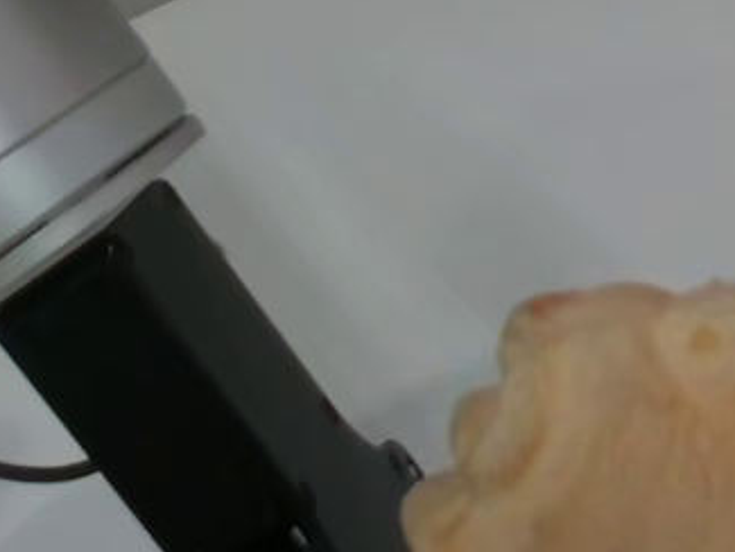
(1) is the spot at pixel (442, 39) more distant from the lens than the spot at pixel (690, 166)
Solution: yes
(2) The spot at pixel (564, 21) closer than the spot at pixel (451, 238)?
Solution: no
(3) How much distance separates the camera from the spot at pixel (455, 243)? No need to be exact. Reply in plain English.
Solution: That's 527 mm.
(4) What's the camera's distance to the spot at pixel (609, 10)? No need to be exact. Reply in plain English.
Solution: The spot at pixel (609, 10) sits about 635 mm away.
